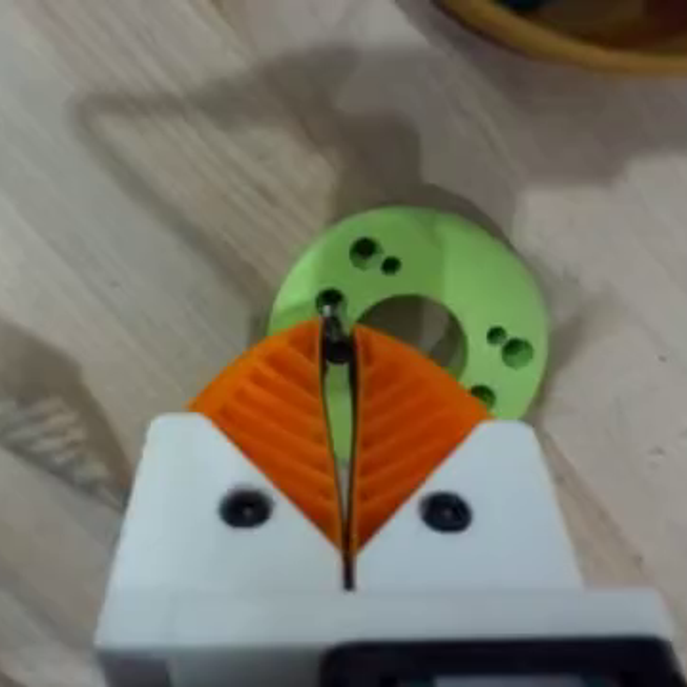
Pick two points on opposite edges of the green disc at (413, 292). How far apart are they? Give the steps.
Actual size ≈ 8.0 cm
Endpoints: (305, 251), (546, 343)
Size in the image = √((546 − 305)² + (343 − 251)²) = 258 px
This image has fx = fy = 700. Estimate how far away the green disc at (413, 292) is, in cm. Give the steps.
Depth = focal length × actual size / size in the image = 700 × 8.0 / 258 = 21.7 cm
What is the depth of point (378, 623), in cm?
10.6
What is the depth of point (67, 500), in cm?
26.2
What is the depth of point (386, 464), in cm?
14.8
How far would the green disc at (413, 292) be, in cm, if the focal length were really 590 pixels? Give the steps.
Depth = focal length × actual size / size in the image = 590 × 8.0 / 258 = 18.3 cm
